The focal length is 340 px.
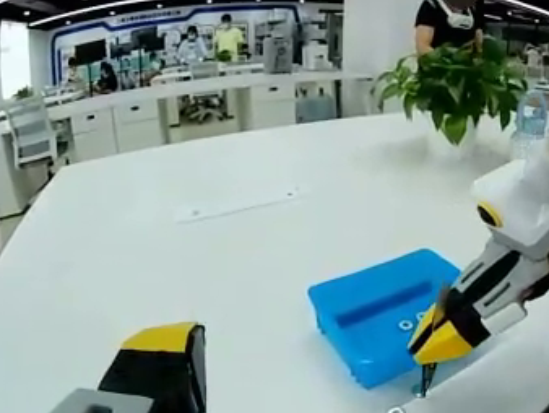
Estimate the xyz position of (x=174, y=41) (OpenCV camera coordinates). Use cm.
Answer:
(-189.3, -265.8, 526.0)

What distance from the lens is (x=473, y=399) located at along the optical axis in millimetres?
249

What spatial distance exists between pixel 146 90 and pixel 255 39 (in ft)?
10.596

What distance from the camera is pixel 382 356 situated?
0.271 meters

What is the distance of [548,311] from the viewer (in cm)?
31.0

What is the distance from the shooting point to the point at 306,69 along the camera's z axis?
3451 millimetres

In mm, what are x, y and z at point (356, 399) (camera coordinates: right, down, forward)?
(63, 185, 286)

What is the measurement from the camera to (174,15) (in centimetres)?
511.9

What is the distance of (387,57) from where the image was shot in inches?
108.56

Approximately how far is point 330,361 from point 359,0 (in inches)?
140.55

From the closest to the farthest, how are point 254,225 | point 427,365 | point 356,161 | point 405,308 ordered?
point 427,365, point 405,308, point 254,225, point 356,161

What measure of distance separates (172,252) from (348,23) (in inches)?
139.49

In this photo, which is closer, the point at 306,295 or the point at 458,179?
the point at 306,295

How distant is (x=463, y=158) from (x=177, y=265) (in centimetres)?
74.9

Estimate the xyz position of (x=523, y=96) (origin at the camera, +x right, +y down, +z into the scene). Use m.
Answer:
(0.597, -0.266, 0.644)

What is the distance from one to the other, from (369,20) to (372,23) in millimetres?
67

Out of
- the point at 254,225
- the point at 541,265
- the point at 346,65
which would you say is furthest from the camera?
the point at 346,65

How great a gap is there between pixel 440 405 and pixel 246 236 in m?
0.402

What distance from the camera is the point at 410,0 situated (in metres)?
2.543

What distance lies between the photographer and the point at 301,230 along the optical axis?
1.904ft

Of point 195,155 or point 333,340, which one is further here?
point 195,155

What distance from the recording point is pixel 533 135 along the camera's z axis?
652mm

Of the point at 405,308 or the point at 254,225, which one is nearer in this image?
the point at 405,308
